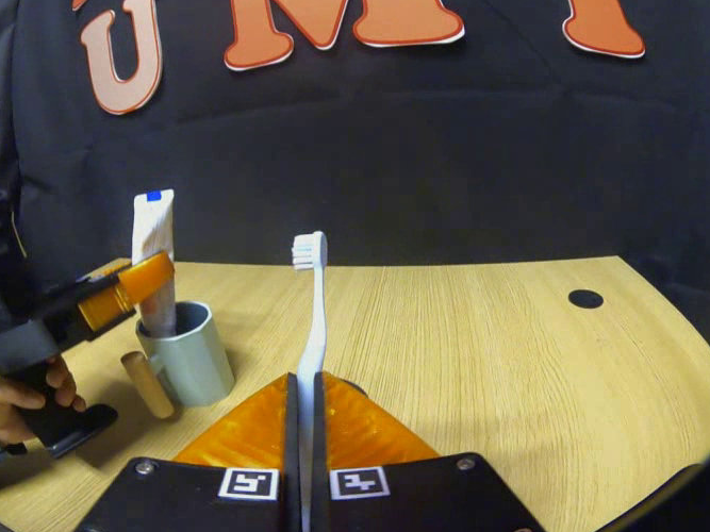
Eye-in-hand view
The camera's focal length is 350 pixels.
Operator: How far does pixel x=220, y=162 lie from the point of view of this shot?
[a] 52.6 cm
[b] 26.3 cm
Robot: a
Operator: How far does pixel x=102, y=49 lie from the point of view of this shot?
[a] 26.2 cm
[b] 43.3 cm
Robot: b
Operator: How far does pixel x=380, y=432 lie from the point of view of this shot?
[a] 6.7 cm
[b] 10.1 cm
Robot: b
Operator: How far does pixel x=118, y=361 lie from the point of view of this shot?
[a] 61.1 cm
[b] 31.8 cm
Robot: b
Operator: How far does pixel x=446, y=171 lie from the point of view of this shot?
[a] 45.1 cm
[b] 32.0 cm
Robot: a
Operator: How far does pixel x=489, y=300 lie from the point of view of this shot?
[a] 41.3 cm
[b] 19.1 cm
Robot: a
